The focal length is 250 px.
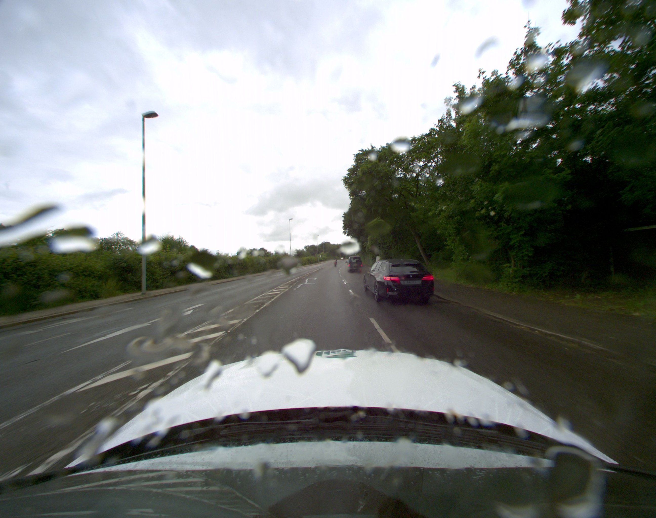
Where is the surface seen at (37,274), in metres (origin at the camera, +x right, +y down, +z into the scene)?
(-11.80, 0.68, 9.82)

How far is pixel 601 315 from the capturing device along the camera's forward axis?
212 inches

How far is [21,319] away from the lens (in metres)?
7.89

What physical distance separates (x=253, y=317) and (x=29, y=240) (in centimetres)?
1612

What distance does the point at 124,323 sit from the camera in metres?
6.72

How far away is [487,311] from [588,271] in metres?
6.55

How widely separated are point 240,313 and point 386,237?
1925 cm

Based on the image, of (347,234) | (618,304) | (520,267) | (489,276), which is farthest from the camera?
(347,234)

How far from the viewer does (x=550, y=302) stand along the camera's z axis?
6789 millimetres

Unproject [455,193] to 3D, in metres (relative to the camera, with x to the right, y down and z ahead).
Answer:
(5.45, -2.79, 10.90)

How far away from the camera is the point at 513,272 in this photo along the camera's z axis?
9323mm

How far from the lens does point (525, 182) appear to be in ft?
28.6

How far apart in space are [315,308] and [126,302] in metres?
9.46

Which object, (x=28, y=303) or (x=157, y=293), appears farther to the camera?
(x=157, y=293)

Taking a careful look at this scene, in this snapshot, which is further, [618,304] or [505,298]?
[505,298]

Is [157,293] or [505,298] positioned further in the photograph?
[157,293]

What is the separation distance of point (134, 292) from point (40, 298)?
4992 millimetres

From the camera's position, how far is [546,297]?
799cm

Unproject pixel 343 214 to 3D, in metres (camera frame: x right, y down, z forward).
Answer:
(2.24, -8.81, 50.92)

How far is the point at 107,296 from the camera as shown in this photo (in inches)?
512

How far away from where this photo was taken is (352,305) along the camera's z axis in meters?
7.95

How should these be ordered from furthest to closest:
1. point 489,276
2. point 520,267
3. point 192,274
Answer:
point 192,274 > point 489,276 > point 520,267

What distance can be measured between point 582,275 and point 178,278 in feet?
77.5
